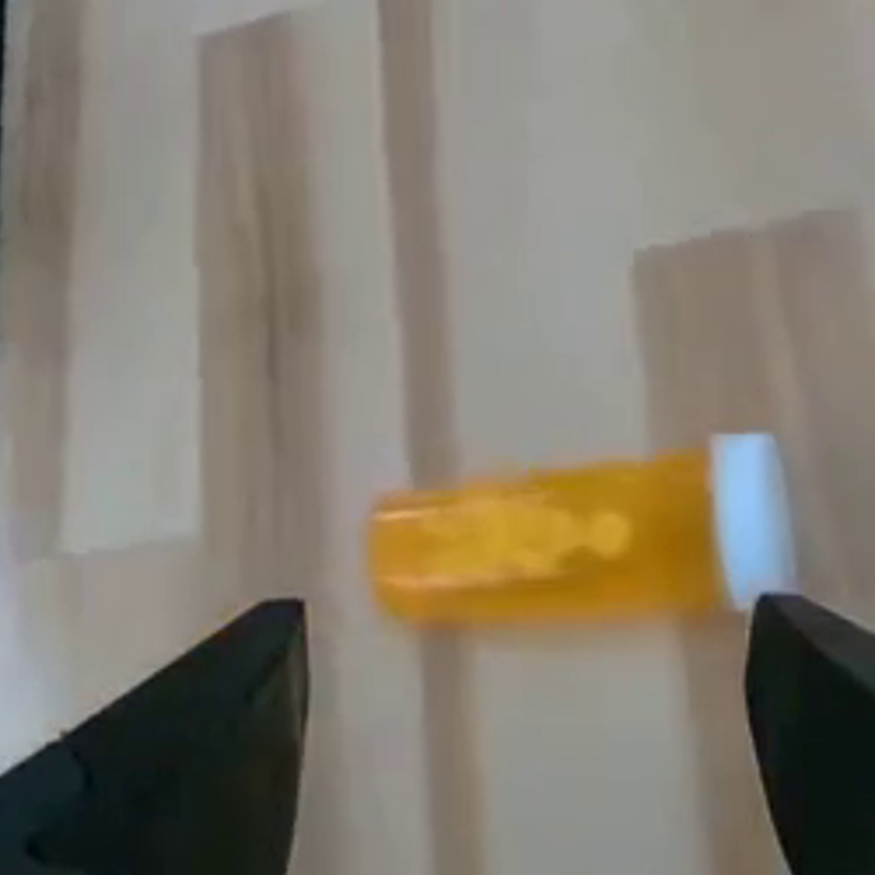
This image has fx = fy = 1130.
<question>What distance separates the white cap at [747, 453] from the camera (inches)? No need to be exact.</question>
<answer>about 7 inches</answer>
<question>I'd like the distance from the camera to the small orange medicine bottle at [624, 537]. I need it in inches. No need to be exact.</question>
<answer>about 7 inches</answer>
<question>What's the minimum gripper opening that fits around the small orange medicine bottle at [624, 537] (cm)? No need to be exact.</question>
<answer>about 2 centimeters</answer>
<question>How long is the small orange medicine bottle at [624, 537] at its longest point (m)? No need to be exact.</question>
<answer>about 0.07 meters</answer>
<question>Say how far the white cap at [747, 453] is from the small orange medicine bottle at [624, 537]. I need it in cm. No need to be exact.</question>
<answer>about 2 centimeters</answer>
